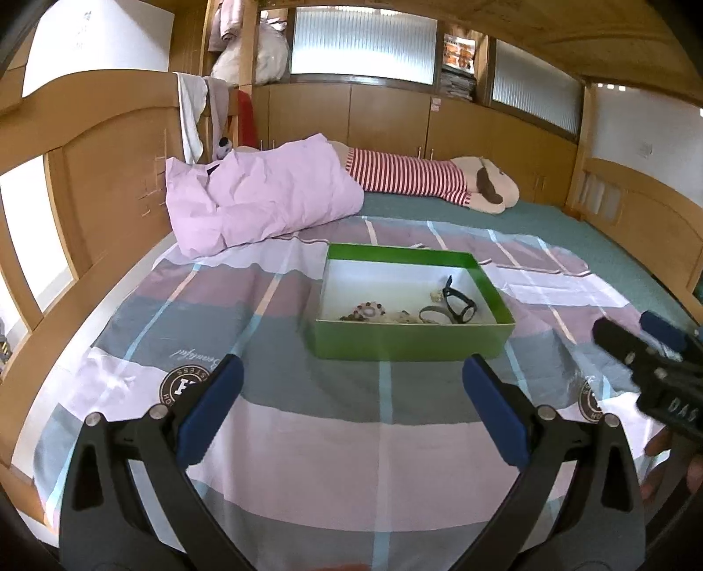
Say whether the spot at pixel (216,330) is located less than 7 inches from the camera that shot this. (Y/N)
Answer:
N
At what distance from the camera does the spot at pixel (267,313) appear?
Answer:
16.4 inches
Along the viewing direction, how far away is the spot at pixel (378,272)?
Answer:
19.8 inches
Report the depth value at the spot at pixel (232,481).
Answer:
7.6 inches
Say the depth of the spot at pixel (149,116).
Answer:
15.7 inches
